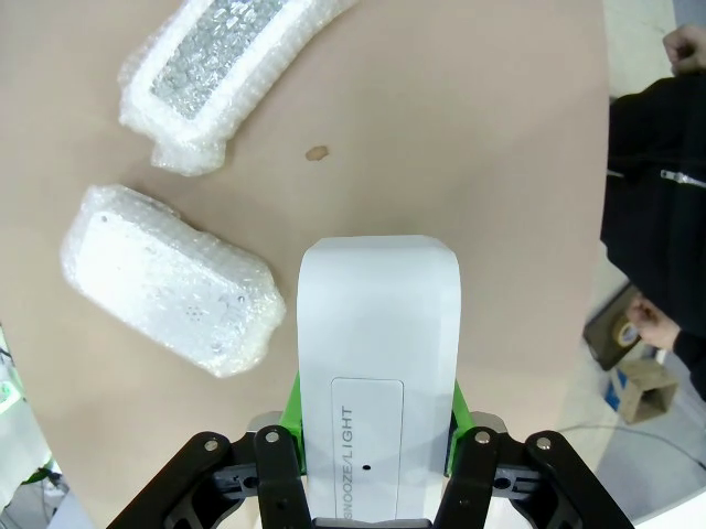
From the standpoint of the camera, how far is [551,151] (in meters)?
0.282

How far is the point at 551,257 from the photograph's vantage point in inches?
12.23

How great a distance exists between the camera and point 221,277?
25.0cm

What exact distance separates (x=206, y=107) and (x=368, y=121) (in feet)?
0.374

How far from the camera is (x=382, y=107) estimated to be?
0.883 ft

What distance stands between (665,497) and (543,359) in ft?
6.211

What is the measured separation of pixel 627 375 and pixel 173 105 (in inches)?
69.28

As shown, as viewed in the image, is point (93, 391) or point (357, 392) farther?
point (93, 391)

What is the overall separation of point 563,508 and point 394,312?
6.7 cm

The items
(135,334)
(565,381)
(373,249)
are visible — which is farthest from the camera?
(565,381)

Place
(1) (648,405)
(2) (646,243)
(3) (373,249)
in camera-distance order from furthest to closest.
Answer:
(1) (648,405), (2) (646,243), (3) (373,249)

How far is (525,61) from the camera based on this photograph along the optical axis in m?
0.259

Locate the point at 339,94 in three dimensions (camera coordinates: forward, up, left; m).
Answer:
(0.265, 0.128, 0.010)

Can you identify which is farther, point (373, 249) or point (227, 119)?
point (227, 119)

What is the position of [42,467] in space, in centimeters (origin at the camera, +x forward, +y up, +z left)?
(51.2, -35.8, 57.5)

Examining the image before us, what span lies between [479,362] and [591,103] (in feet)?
0.807

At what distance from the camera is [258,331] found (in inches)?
10.71

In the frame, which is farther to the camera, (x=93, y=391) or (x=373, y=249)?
(x=93, y=391)

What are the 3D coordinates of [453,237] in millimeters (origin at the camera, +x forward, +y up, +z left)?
(302, 29, -77)

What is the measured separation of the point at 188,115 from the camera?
0.218 meters

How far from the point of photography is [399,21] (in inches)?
9.78

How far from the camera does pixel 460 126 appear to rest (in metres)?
0.275

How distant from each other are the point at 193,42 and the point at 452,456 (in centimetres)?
25.2
